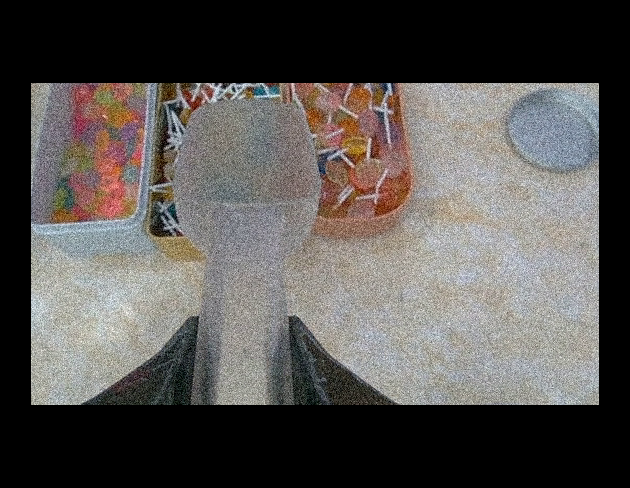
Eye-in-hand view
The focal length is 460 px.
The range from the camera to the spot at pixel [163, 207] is 39.1 centimetres.
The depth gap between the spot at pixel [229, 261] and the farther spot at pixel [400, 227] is 28.3 centimetres.
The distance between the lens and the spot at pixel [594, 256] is 40.8 centimetres.
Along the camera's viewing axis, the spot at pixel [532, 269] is 40.3 centimetres out.
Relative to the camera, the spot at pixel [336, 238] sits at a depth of 41.0 centimetres.
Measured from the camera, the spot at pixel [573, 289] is 39.6 centimetres away.
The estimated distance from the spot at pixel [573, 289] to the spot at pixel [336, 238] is 19.6 centimetres.
